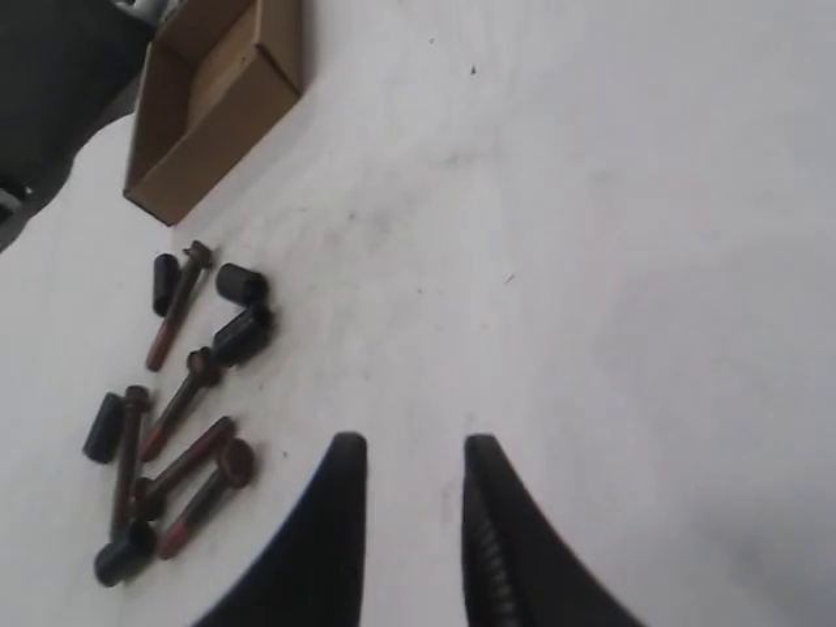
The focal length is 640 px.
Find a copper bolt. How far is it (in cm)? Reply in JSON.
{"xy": [149, 490], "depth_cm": 31.3}
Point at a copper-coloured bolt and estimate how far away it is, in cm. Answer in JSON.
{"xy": [204, 371], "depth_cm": 33.2}
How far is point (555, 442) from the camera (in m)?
0.19
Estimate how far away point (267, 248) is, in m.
0.35
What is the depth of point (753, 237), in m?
0.18
